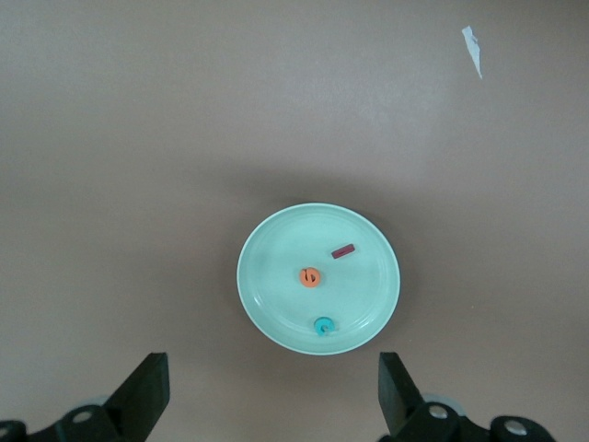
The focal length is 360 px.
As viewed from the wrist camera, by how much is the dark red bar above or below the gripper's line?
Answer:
up 10 mm
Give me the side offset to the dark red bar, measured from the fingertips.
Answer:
right 69 mm
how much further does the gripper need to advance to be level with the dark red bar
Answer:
270 mm
